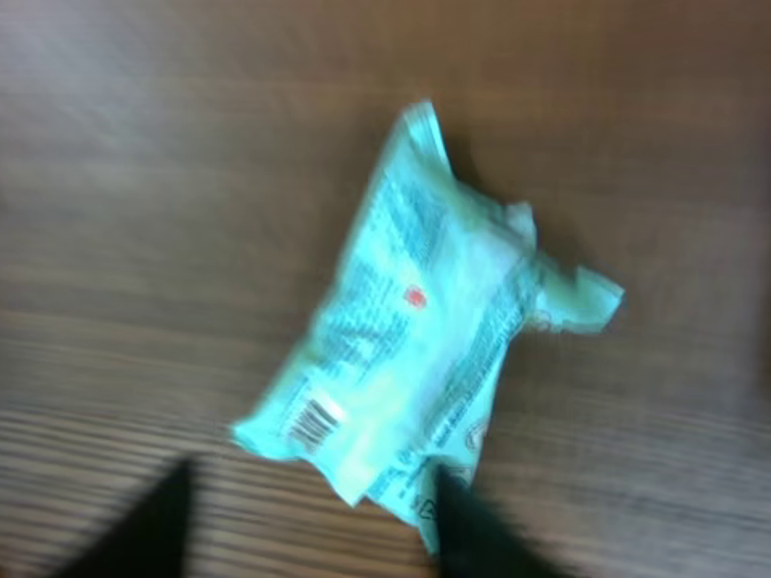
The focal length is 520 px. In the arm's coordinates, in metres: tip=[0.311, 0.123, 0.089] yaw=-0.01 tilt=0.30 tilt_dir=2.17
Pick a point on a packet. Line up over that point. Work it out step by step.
Packet: pixel (375, 407)
Spot straight below the gripper: (348, 369)
Gap right in the image ≈ 0.008 m
Gap up in the image ≈ -0.011 m
Image right, in the arm's axes = (cos(yaw), sin(yaw)) = (cos(-0.01), sin(-0.01)) = (1.000, -0.010)
Image up, in the arm's axes = (-sin(yaw), cos(yaw)) = (0.010, 1.000)
Move = gap right × image right + gap up × image up = 0.008 × (1.000, -0.010) + (-0.011) × (0.010, 1.000) = (0.008, -0.011) m
Goal = tip + move = (0.311, 0.123) + (0.008, -0.011) = (0.319, 0.112) m
Distance to move = √(0.008² + (-0.011)²) = 0.014 m
Lined up before the move (within 0.02 m)? 0.014 < 0.02, so yes
